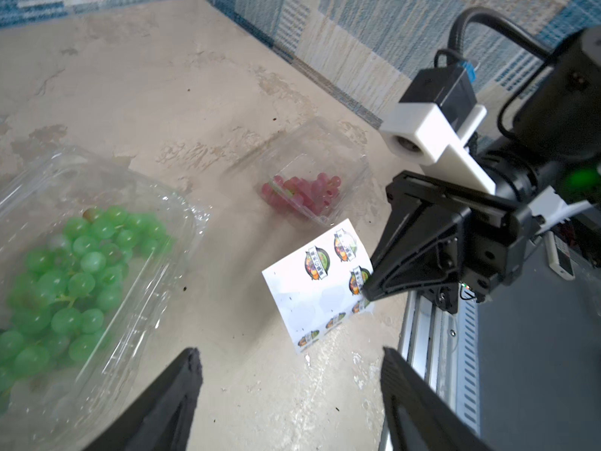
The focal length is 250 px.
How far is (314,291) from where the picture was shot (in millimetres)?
188

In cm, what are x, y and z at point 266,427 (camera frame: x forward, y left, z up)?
(24.8, 3.4, -18.3)

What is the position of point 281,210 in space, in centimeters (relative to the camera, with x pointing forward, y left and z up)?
(38.2, 3.0, 2.2)

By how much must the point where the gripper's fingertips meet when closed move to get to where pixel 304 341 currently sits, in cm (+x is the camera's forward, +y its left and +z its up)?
(8.9, -0.5, -3.1)

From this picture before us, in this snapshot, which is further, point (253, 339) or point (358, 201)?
point (358, 201)

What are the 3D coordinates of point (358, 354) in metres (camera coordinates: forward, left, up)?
(0.323, -0.072, -0.151)

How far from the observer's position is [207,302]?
0.279 meters

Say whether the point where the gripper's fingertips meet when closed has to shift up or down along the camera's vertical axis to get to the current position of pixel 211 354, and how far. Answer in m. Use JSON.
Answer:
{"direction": "down", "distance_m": 0.075}

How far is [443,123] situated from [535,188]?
4.69 inches

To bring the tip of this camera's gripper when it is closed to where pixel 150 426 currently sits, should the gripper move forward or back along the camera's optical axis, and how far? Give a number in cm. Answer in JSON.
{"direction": "back", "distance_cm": 3.2}

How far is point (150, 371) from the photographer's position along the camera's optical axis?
9.12 inches

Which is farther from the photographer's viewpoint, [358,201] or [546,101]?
[358,201]

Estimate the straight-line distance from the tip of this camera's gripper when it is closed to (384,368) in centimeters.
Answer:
3.4

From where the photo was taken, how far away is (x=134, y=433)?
6.0 centimetres

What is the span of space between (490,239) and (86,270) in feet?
1.043

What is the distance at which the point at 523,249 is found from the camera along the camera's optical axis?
19.2 centimetres

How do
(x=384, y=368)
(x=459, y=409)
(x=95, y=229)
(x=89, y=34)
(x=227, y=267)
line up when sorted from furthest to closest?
1. (x=89, y=34)
2. (x=459, y=409)
3. (x=227, y=267)
4. (x=95, y=229)
5. (x=384, y=368)

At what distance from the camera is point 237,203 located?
0.358m

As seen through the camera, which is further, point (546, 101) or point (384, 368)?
point (546, 101)

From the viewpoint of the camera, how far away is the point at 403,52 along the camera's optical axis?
0.558 metres

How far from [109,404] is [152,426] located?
8.21 inches

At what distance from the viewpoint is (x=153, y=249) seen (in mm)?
252

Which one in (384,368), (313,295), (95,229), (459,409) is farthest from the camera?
(459,409)

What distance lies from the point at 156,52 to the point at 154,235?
377 mm

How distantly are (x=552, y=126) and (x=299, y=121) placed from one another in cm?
39.4

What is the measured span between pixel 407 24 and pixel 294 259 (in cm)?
58.8

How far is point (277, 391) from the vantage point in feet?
0.875
